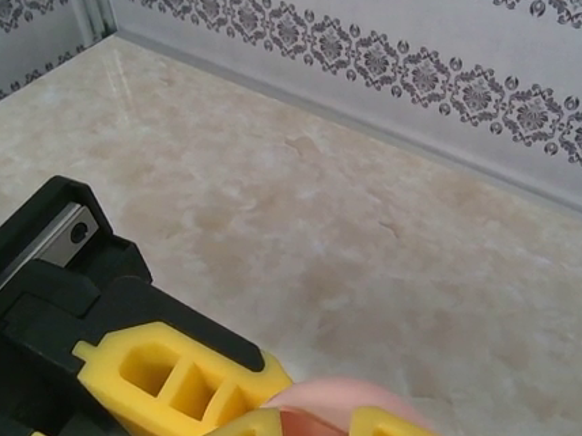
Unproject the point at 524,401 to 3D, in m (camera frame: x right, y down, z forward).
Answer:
(0.184, 0.144, 0.406)

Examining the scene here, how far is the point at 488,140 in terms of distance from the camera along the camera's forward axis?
1.904 feet

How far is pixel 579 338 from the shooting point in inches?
17.40

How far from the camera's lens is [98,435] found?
0.154 metres

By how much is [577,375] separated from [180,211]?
1.295 ft

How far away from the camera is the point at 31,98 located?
688 mm

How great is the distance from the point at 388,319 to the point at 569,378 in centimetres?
15.3

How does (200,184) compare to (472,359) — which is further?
(200,184)

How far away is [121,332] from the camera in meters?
0.116

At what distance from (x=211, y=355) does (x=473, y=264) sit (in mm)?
426

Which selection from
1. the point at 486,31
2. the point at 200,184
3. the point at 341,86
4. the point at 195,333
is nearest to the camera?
the point at 195,333

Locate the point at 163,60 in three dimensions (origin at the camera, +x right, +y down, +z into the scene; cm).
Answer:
(-17.2, -21.4, 74.3)

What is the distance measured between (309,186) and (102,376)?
1.545 ft

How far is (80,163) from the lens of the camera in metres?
0.604

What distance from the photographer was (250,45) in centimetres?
70.0

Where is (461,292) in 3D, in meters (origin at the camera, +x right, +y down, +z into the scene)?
(0.155, 0.068, 0.477)

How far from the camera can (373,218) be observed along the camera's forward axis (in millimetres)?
540

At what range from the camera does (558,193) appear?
56.4 cm

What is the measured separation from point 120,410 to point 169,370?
14mm

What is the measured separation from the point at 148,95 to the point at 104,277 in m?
0.576

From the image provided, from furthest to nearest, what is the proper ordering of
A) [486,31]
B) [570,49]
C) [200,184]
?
1. [200,184]
2. [486,31]
3. [570,49]

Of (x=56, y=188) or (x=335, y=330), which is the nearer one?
(x=56, y=188)

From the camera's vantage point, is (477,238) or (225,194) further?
(225,194)
